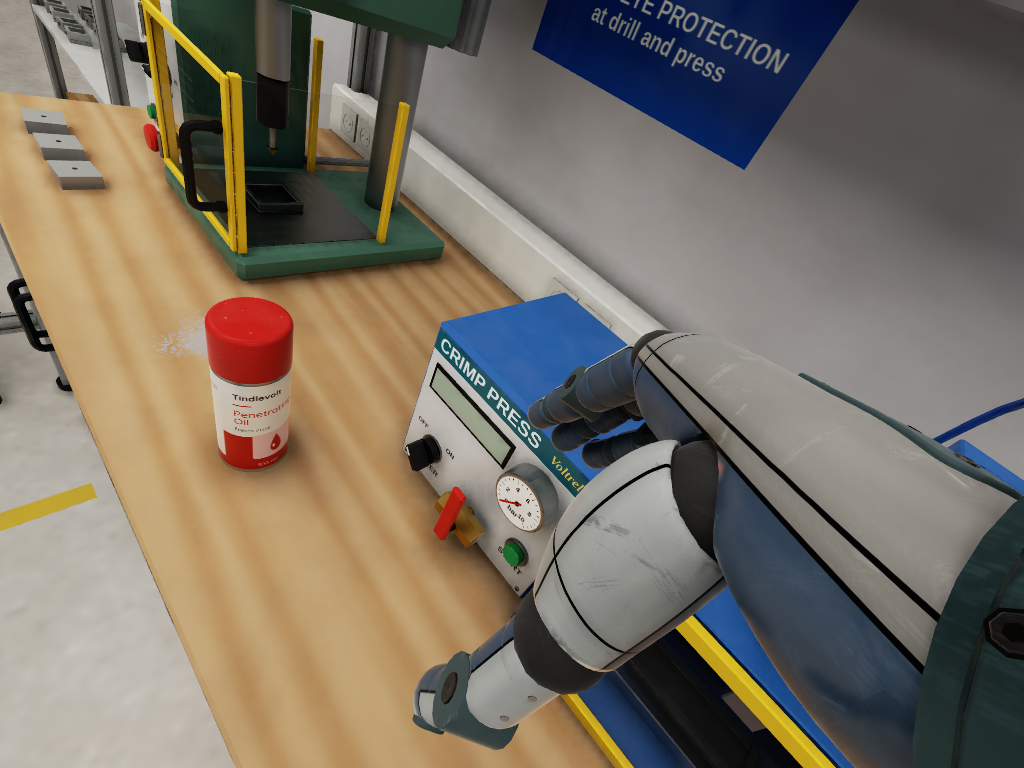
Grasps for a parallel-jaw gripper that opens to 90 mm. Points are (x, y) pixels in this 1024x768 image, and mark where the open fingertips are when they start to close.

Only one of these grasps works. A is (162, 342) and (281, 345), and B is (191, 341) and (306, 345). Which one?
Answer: B

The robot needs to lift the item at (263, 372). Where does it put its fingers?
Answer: [[191, 346], [304, 348]]

